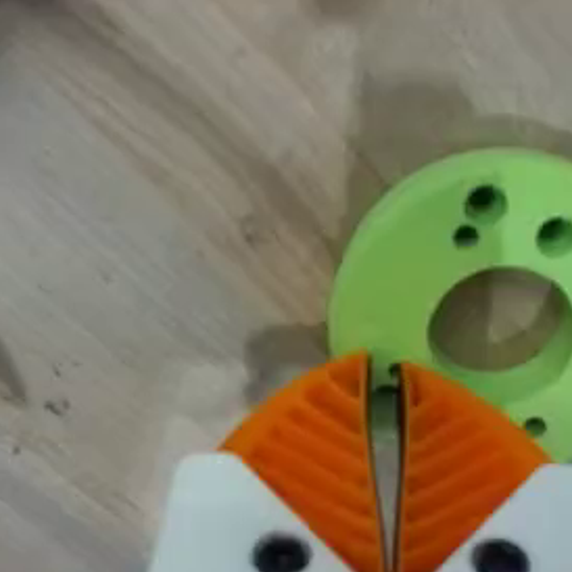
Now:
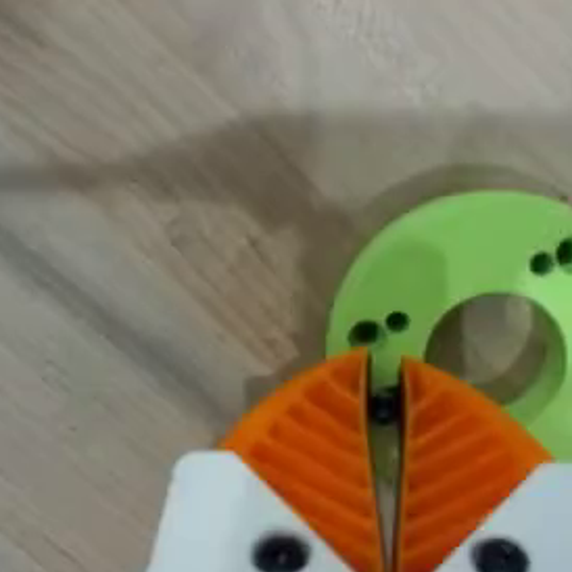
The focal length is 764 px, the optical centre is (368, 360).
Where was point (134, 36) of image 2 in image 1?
[213, 25]
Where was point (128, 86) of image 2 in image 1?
[205, 79]
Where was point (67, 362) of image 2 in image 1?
[141, 344]
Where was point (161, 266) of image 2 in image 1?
[234, 261]
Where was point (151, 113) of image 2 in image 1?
[228, 108]
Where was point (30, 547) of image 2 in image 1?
[106, 502]
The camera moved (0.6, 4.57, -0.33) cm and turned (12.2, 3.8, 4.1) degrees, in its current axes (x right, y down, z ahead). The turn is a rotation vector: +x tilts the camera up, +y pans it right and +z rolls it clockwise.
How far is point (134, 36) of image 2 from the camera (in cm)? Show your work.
Match in image 1: (213, 25)
Lens distortion: small
Without the rotation = (213, 25) rotated by (-12.2, -3.8, -4.1) degrees = (154, 214)
Disparity in y = 214 - 36 = 178 px
Pixels from centre = 214 - 360 = -146 px
Depth = (focal length * move down - pixels from centre * move ahead) / disparity = (764 * 4.57 - (-146) * (-0.33)) / 178 = (3491.48 - 48.18) / 178 = 3443.3 / 178 = 19.3 cm
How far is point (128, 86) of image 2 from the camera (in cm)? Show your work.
Match in image 1: (205, 79)
Lens distortion: small
Without the rotation = (205, 79) rotated by (-12.2, -3.8, -4.1) degrees = (147, 263)
Disparity in y = 263 - 86 = 177 px
Pixels from centre = 263 - 360 = -97 px
Depth = (focal length * move down - pixels from centre * move ahead) / disparity = (764 * 4.57 - (-97) * (-0.33)) / 177 = (3491.48 - 32.01) / 177 = 3459.47 / 177 = 19.5 cm
